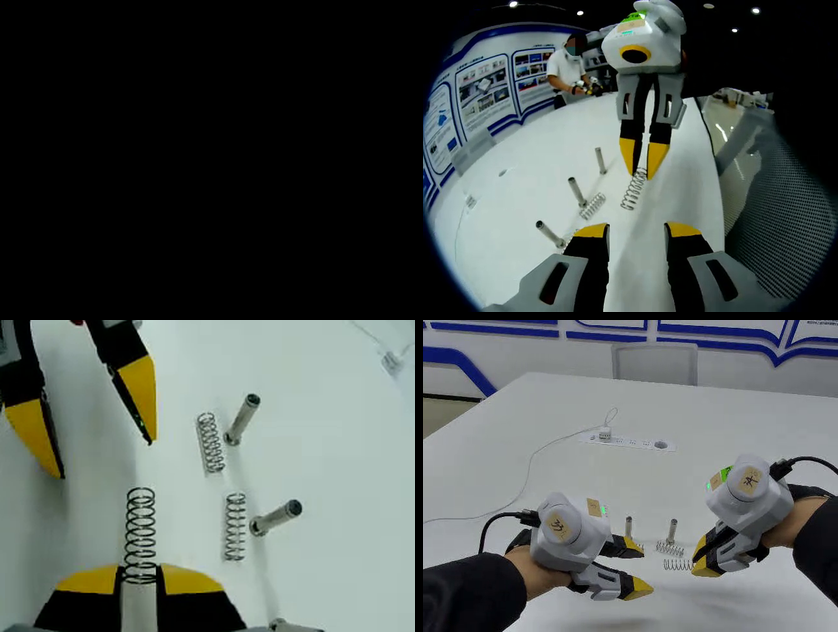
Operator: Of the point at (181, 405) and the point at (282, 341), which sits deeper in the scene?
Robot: the point at (282, 341)
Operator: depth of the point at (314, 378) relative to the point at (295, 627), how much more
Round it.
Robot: 0.15 meters
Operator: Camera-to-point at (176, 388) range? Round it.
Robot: 0.25 meters
